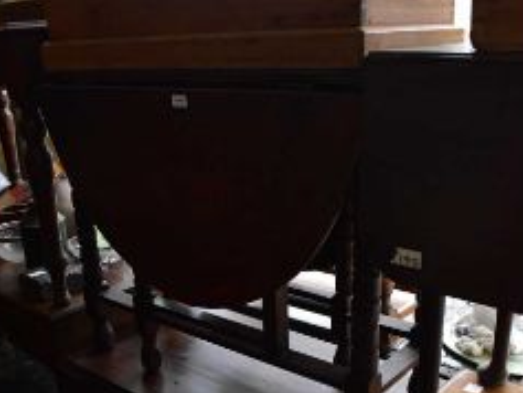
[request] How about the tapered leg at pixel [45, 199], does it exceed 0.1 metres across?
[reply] No.
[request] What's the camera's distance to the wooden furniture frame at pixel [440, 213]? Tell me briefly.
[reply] Depth: 1.51 metres.
